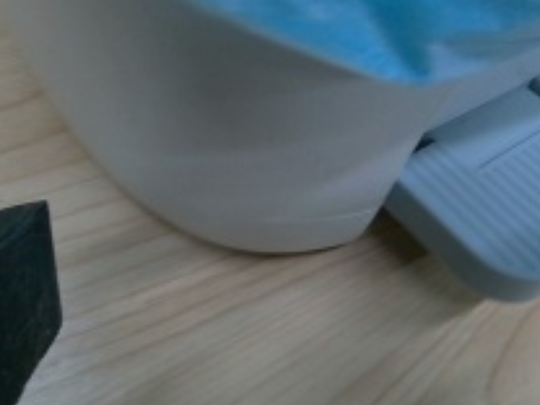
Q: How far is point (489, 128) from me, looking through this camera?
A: about 5.1 inches
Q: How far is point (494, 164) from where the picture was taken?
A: about 5.2 inches
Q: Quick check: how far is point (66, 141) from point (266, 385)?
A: about 3.3 inches
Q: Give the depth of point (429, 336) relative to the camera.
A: about 5.3 inches
